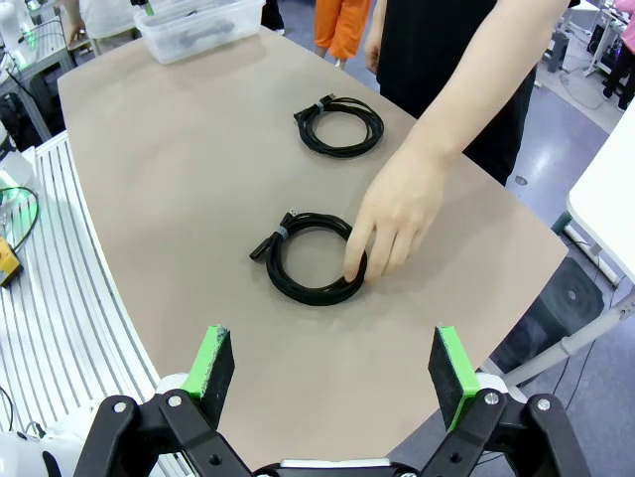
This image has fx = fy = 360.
dist pixel [57, 255] to pixel [431, 108] (millimeters)	759
depth gap pixel [521, 257] vs pixel [384, 428] (millimeters)	128
range pixel [153, 149] to pixel [521, 257] (millimeters)	645
pixel [328, 280] depth value (millimeters)	454
